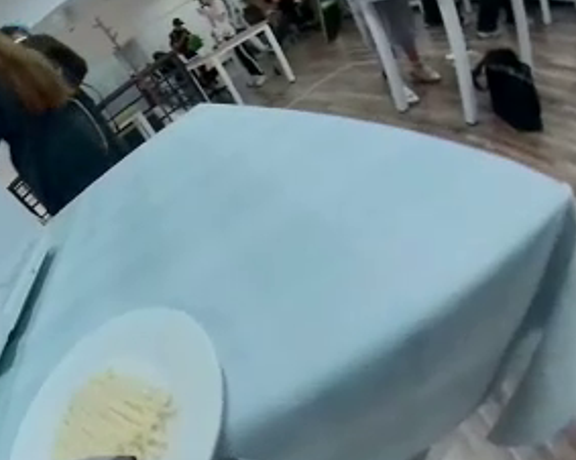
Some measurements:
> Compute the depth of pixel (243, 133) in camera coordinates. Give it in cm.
39.1cm
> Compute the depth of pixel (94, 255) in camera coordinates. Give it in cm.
30.9cm
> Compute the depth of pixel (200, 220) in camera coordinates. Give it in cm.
25.4cm
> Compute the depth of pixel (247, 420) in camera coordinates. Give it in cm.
10.4cm
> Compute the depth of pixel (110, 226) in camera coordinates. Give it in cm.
35.5cm
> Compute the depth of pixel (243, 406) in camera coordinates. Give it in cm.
10.9cm
